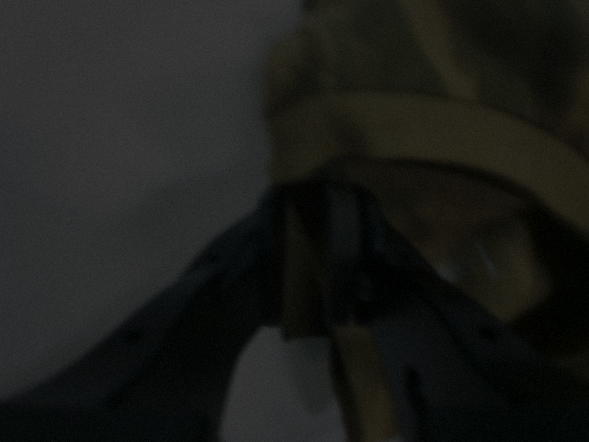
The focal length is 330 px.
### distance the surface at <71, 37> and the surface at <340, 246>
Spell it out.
seven inches

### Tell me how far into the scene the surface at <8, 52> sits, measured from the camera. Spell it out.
seven inches

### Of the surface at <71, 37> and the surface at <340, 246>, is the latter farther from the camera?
no

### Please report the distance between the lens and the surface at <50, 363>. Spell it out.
seven inches

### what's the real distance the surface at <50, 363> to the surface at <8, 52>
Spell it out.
six inches

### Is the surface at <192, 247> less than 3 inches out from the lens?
no

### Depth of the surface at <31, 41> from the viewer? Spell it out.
seven inches

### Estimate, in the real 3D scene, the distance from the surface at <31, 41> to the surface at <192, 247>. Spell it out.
five inches

